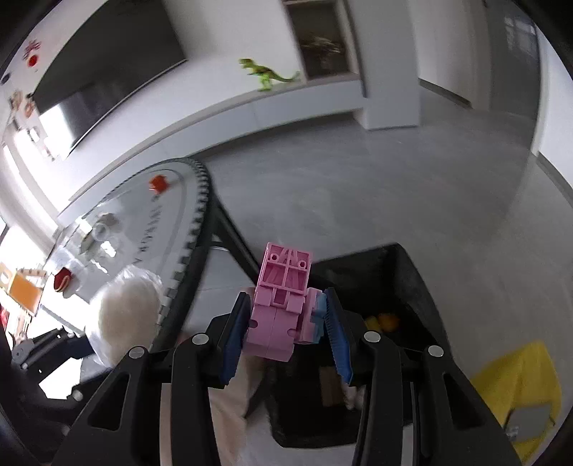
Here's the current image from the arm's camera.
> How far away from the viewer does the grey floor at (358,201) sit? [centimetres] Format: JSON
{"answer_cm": 83.7}
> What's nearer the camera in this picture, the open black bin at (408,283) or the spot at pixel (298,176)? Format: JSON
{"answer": "open black bin at (408,283)"}
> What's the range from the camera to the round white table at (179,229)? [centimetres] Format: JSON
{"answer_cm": 31.0}
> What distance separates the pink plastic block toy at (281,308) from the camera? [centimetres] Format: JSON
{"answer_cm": 9.5}
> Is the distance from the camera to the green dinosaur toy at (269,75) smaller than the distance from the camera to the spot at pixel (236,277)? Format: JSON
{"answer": false}
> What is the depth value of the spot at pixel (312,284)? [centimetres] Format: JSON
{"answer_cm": 44.1}
